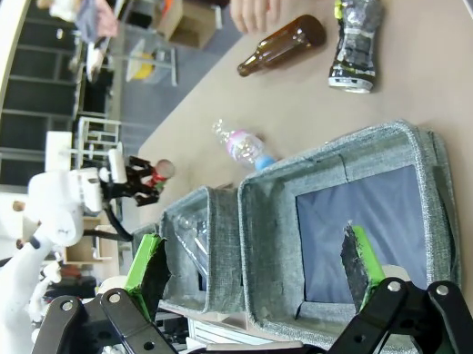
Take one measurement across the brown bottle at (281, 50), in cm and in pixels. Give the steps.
True size ≈ 5.3 cm
Endpoints: (272, 33), (287, 62)
Apparent size = sqrt((287 - 272)^2 + (62 - 33)^2) = 33 px
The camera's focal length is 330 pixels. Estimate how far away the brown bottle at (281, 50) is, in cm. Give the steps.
Distance from the camera = focal length * true size / apparent size = 330 * 5.3 / 33 = 53.0 cm
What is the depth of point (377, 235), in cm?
37.0
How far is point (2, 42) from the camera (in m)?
4.387
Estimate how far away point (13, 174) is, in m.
4.424
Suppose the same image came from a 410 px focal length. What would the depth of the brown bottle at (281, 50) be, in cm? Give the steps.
Distance from the camera = focal length * true size / apparent size = 410 * 5.3 / 33 = 65.8 cm
